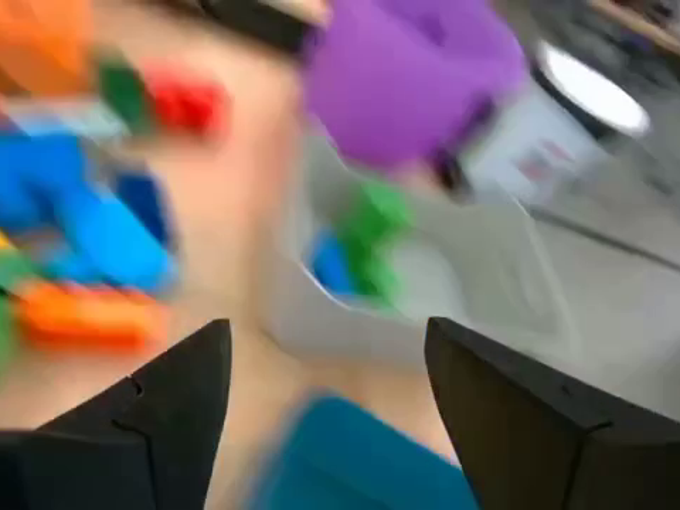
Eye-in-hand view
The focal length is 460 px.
| the purple cup at (x=415, y=71) lateral position vs fingertips | Right 9 centimetres. |
| the grey bin at (x=451, y=284) left/right from fingers | Right 13 centimetres. |
| depth to the purple cup at (x=415, y=71) | 33 centimetres. |
| TCP to the grey bin at (x=451, y=284) along tool axis | 26 centimetres. |
